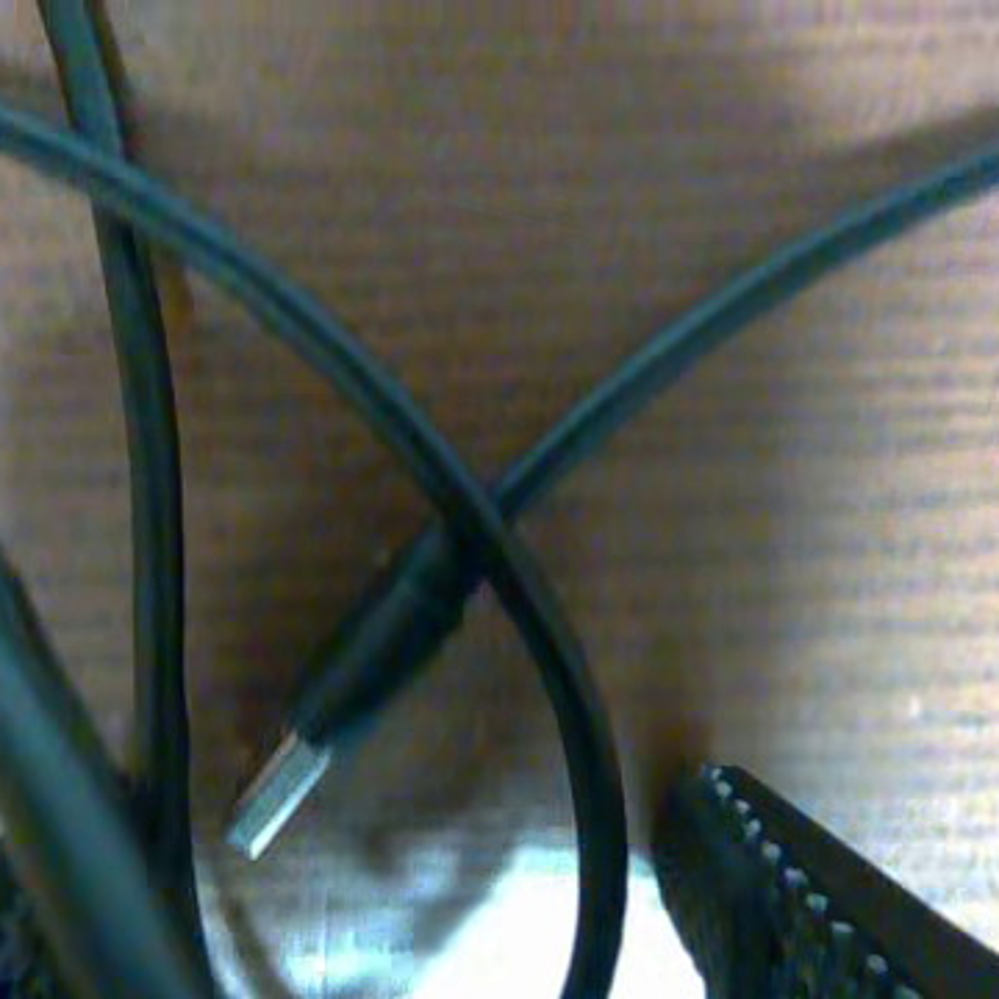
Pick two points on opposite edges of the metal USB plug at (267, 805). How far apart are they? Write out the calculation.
Physical size ≈ 1.5 cm
Opposite edges: (237, 848), (313, 741)
Size in pixels = √((313 − 237)² + (848 − 741)²) = 131 px
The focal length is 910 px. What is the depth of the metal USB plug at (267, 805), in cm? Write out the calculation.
Distance from the camera = focal length × physical size / size in pixels = 910 × 1.5 / 131 = 10.4 cm
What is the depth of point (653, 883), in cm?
10.0
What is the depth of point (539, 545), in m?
0.094
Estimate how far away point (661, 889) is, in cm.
10.0
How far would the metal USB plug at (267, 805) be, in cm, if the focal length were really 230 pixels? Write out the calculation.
Distance from the camera = focal length × physical size / size in pixels = 230 × 1.5 / 131 = 2.6 cm
